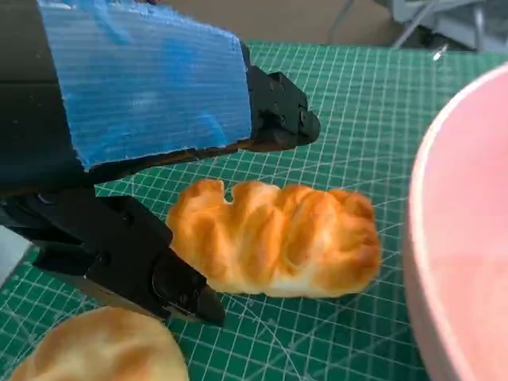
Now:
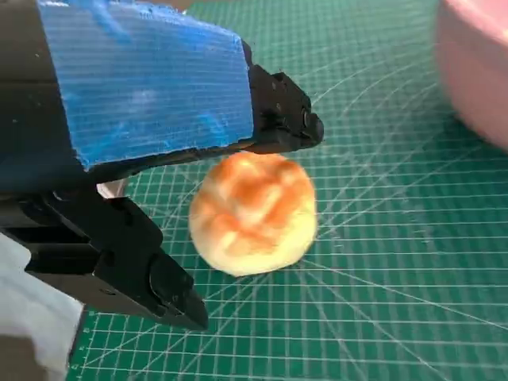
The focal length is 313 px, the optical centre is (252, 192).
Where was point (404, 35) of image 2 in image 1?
[415, 145]
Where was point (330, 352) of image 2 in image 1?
out of view
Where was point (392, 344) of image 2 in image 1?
out of view
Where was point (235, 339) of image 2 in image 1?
out of view
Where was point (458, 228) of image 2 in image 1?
out of view
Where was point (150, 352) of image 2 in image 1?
out of view
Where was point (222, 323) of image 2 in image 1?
out of view
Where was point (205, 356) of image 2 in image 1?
out of view
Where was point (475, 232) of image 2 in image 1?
out of view
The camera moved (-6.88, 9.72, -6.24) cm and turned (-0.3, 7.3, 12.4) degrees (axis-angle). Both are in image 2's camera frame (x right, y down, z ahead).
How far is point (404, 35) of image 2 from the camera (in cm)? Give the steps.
Match in image 1: (415, 145)
Lens distortion: small
Without the rotation = (415, 145) rotated by (0.3, -7.3, -12.4) degrees = (355, 118)
Parallax in y = 118 − 35 = 83 px
Pixels from centre = 118 − 192 = -74 px
Depth = (focal length × move down − pixels from centre × move ahead) / parallax = (313 × 9.72 − (-74) × (-6.24)) / 83 = (3042.36 − 461.76) / 83 = 2580.6 / 83 = 31.1 cm
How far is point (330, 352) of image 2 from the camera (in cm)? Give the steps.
Match in image 1: out of view, so can't triangulate
Depth ≈ 16.3 cm
